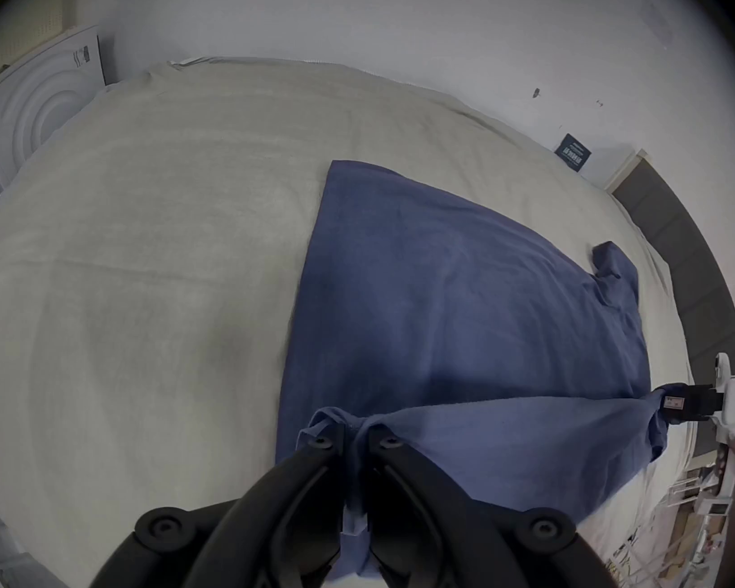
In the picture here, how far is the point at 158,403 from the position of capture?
0.116 metres

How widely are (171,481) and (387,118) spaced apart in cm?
51.6

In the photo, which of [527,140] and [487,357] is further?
[527,140]

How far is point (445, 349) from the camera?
17.9 centimetres

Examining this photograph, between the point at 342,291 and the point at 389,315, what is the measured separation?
3.8 centimetres

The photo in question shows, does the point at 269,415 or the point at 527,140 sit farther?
the point at 527,140

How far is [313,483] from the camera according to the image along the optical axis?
6.2cm

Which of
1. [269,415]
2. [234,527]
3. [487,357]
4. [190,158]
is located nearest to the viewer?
[234,527]

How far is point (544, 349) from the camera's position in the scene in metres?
0.208

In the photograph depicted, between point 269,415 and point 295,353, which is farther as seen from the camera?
point 295,353

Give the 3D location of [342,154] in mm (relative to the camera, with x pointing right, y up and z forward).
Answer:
(-27, 166, 276)

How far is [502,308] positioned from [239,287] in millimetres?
219

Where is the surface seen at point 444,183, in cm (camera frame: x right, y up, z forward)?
(9.8, 14.1, 30.0)

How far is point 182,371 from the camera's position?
131mm

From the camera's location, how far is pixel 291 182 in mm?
231

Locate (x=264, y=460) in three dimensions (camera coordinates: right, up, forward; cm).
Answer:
(-6.0, -9.8, 12.1)

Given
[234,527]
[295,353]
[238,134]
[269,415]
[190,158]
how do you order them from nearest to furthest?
1. [234,527]
2. [269,415]
3. [295,353]
4. [190,158]
5. [238,134]

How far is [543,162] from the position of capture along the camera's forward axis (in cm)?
54.9

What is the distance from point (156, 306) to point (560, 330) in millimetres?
370

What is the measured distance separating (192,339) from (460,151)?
17.72 inches

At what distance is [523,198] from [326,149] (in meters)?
0.314

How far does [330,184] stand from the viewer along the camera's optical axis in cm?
23.9

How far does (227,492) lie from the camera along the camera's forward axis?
105 mm
